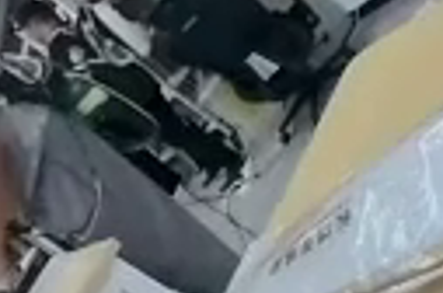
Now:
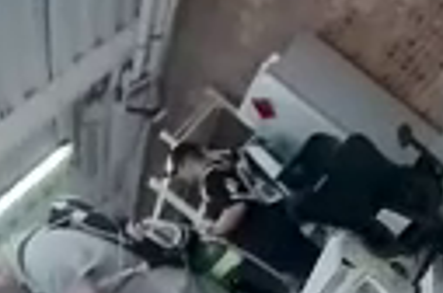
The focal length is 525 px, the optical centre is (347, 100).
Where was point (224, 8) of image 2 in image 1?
out of view
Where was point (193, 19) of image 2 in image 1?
out of view
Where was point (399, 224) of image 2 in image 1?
[267, 70]
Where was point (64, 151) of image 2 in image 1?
out of view
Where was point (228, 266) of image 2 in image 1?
[93, 104]
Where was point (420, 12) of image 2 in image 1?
out of view
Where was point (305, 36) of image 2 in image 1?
out of view
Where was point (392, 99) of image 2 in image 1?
out of view
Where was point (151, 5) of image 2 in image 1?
out of view
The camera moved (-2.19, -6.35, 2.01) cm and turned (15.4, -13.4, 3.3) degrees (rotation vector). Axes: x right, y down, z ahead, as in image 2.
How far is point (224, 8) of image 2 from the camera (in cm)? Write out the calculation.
Match in image 1: out of view, so can't triangulate
Depth by eye ≈ 384.0 cm
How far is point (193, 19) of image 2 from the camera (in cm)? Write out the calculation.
Match in image 1: out of view, so can't triangulate
Depth by eye ≈ 406.9 cm
